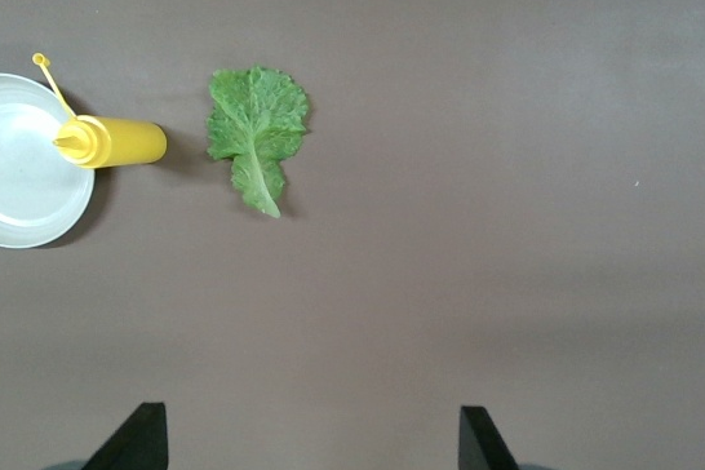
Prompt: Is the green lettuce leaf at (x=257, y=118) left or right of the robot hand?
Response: The answer is left.

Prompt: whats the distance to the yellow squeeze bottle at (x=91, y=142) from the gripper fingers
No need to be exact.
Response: Around 15 inches, I'd say.

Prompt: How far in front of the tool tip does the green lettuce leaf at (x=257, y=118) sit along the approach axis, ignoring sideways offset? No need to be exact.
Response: 16 inches or so.

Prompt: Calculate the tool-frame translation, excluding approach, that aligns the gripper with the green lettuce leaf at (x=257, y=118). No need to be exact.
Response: It's 4 inches left and 6 inches up in the gripper's frame.

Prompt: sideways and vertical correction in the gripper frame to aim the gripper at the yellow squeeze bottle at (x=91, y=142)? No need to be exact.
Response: You'd move 8 inches left and 4 inches up.

